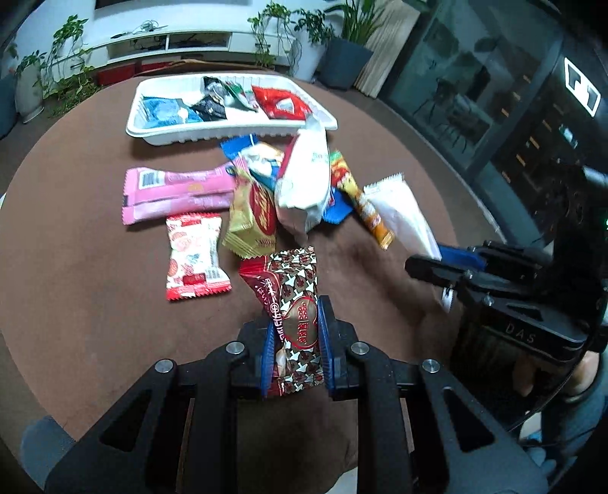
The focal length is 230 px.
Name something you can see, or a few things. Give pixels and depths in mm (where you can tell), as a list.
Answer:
- round brown desk (76,304)
- pink bar (179,190): 165 mm
- big silver-white bag (304,182): 180 mm
- red-and-white packet (196,255): 156 mm
- white tray (228,131): 235 mm
- gold packet (253,213): 157 mm

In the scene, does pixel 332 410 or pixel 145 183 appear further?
pixel 145 183

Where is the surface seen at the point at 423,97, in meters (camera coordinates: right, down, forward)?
(1.436, -1.640, 1.967)

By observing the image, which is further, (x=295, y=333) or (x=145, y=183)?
(x=145, y=183)

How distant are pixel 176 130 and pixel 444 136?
267.9 cm

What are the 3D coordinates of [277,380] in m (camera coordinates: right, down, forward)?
(-0.009, 0.064, 0.096)

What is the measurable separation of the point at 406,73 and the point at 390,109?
546mm

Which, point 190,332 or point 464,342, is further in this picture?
point 464,342

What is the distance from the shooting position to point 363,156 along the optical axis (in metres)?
0.32

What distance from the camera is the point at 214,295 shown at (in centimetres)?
15.5

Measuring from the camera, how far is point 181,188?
6.51 inches

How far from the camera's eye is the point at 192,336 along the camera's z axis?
5.31 inches

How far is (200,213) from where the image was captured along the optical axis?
0.18 m

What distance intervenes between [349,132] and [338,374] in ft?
1.23

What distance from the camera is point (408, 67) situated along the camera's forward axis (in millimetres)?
1898

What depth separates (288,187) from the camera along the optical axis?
0.565ft

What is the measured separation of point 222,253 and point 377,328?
0.14 metres

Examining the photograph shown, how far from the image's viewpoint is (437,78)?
5.668 ft
